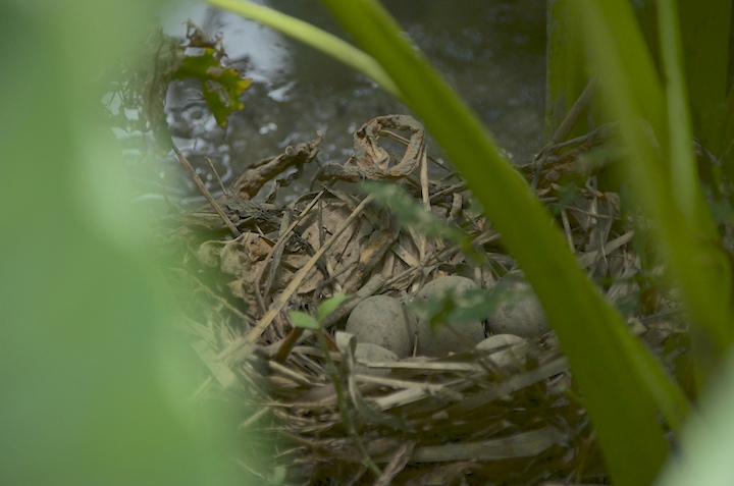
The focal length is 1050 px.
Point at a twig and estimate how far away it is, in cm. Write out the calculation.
Position in the image: (294, 284)
Endpoints: (226, 356), (371, 195)
Apparent span = √((371 − 226)² + (356 − 195)²) = 217 px
Real span ≈ 12.6 cm
Depth = focal length × real span ÷ apparent span = 1050 × 12.6 ÷ 217 = 61.0 cm
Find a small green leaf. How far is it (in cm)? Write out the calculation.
Position in the image: (215, 83)
Endpoints: (193, 56), (238, 110)
Apparent span = √((238 − 193)² + (110 − 56)²) = 70 px
Real span ≈ 4.1 cm
Depth = focal length × real span ÷ apparent span = 1050 × 4.1 ÷ 70 = 61.5 cm
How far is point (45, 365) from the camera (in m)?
0.27
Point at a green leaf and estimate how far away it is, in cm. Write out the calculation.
Position in the image: (417, 215)
Endpoints: (365, 182), (480, 259)
Apparent span = √((480 − 365)² + (259 − 182)²) = 138 px
Real span ≈ 5.4 cm
Depth = focal length × real span ÷ apparent span = 1050 × 5.4 ÷ 138 = 41.1 cm
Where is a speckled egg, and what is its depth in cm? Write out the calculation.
Position in the image: (444, 334)
Endpoints: (443, 277), (448, 353)
Apparent span = √((448 − 443)² + (353 − 277)²) = 76 px
Real span ≈ 4.5 cm
Depth = focal length × real span ÷ apparent span = 1050 × 4.5 ÷ 76 = 62.2 cm
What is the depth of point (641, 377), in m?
0.40
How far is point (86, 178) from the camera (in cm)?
27.1
